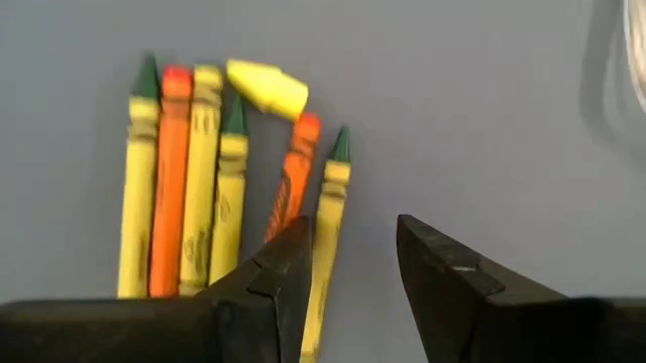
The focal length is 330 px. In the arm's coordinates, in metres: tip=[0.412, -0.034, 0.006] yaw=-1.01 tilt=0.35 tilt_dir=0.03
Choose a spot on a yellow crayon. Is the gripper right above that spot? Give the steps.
Yellow crayon: pixel (234, 149)
Going straight down, the gripper lands at: (346, 230)
Error right in the picture ≈ -0.039 m
Error up in the picture ≈ 0.028 m
Picture right, in the arm's axes = (cos(yaw), sin(yaw)) = (cos(-1.01), sin(-1.01)) = (0.532, -0.847)
Picture up, in the arm's axes = (-sin(yaw), cos(yaw)) = (0.847, 0.532)
Move = error right * picture right + error up * picture up = -0.039 * (0.532, -0.847) + 0.028 * (0.847, 0.532) = (0.003, 0.048) m
New position = tip + move = (0.412, -0.034) + (0.003, 0.048) = (0.415, 0.014) m
Distance to move = sqrt(0.003^2 + 0.048^2) = 0.048 m
Lined up (within 0.02 m)? 0.048 >= 0.02, so no
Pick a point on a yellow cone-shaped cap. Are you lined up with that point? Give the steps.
Yellow cone-shaped cap: pixel (277, 92)
Going straight down, the gripper lands at: (346, 230)
Error right in the picture ≈ -0.026 m
Error up in the picture ≈ 0.046 m
Picture right, in the arm's axes = (cos(yaw), sin(yaw)) = (cos(-1.01), sin(-1.01)) = (0.532, -0.847)
Picture up, in the arm's axes = (-sin(yaw), cos(yaw)) = (0.847, 0.532)
Move = error right * picture right + error up * picture up = -0.026 * (0.532, -0.847) + 0.046 * (0.847, 0.532) = (0.025, 0.046) m
New position = tip + move = (0.412, -0.034) + (0.025, 0.046) = (0.437, 0.012) m
Distance to move = sqrt(0.025^2 + 0.046^2) = 0.052 m
Lined up (within 0.02 m)? 0.052 >= 0.02, so no
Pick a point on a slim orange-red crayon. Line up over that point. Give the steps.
Slim orange-red crayon: pixel (176, 82)
Going straight down, the gripper lands at: (346, 230)
Error right in the picture ≈ -0.055 m
Error up in the picture ≈ 0.048 m
Picture right, in the arm's axes = (cos(yaw), sin(yaw)) = (cos(-1.01), sin(-1.01)) = (0.532, -0.847)
Picture up, in the arm's axes = (-sin(yaw), cos(yaw)) = (0.847, 0.532)
Move = error right * picture right + error up * picture up = -0.055 * (0.532, -0.847) + 0.048 * (0.847, 0.532) = (0.011, 0.072) m
New position = tip + move = (0.412, -0.034) + (0.011, 0.072) = (0.423, 0.038) m
Distance to move = sqrt(0.011^2 + 0.072^2) = 0.073 m
Lined up before moving (within 0.02 m)? 0.073 >= 0.02, so no
